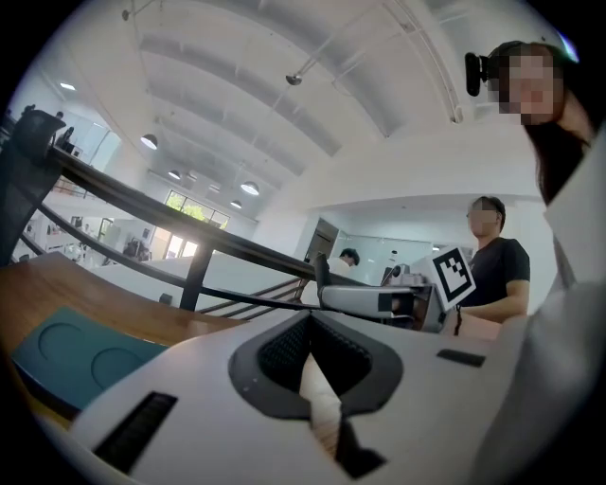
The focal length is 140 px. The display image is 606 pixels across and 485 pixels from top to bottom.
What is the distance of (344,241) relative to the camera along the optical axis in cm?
445.1

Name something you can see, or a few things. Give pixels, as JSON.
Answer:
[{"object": "container", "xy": [75, 355]}]

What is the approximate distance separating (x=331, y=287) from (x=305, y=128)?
3673 mm

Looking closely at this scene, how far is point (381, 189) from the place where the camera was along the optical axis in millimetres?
1850

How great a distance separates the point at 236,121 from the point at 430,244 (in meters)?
5.557

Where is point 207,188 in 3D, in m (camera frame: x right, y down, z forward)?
(-4.044, -2.219, 5.011)

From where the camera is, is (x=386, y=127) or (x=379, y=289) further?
(x=386, y=127)

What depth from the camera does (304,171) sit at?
415.5 centimetres

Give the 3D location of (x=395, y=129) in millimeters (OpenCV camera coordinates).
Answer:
(1632, -2071, 1935)

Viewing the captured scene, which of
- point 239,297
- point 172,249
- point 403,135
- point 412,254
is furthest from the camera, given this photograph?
point 172,249

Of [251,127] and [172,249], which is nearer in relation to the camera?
[251,127]

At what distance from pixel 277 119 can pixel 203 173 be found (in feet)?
13.345

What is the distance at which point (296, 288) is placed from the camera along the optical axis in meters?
2.532

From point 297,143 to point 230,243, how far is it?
3.703 metres

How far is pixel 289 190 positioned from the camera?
4509 millimetres

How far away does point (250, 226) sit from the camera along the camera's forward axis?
612.3 centimetres

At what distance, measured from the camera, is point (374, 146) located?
2.237m

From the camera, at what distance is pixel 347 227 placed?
425.1 cm
